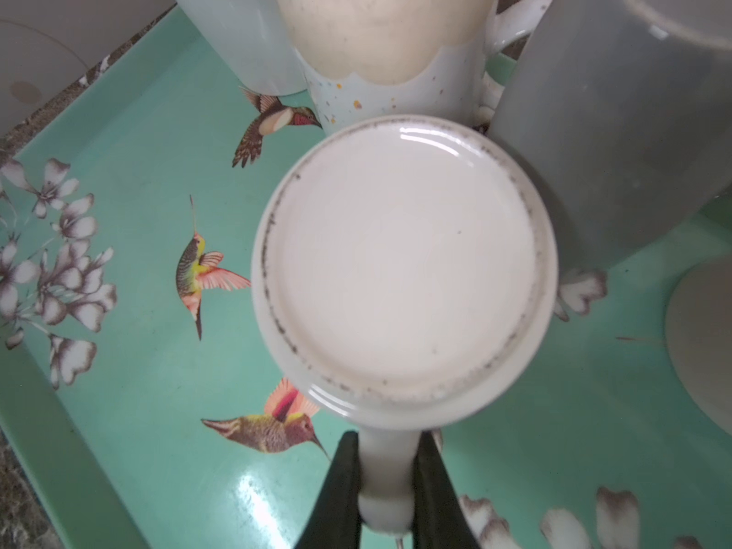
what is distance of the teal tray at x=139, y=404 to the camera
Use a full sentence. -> The teal tray at x=139, y=404 has a depth from the camera of 17.1 centimetres.
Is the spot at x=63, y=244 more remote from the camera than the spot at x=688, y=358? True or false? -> true
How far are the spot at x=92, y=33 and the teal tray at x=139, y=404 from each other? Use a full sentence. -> The teal tray at x=139, y=404 lies at a distance from the spot at x=92, y=33 of about 31.6 centimetres.
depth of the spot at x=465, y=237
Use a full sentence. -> The estimated depth of the spot at x=465, y=237 from the camera is 7.5 centimetres.
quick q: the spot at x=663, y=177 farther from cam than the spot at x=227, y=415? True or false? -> false
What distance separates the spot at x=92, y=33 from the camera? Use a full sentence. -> The z-distance from the camera to the spot at x=92, y=33 is 29.1 centimetres.
